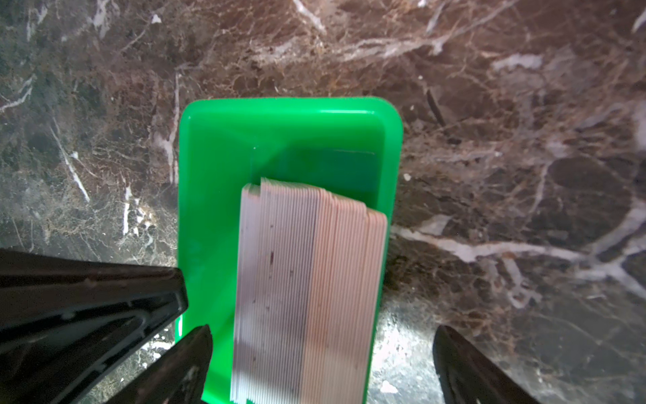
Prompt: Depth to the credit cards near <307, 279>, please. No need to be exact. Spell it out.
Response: Seventy-nine millimetres

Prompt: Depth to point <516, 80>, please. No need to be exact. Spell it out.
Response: Ninety millimetres

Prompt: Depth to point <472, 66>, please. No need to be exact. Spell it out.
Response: Ninety-five millimetres

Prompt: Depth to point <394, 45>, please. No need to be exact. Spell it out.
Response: One hundred five millimetres

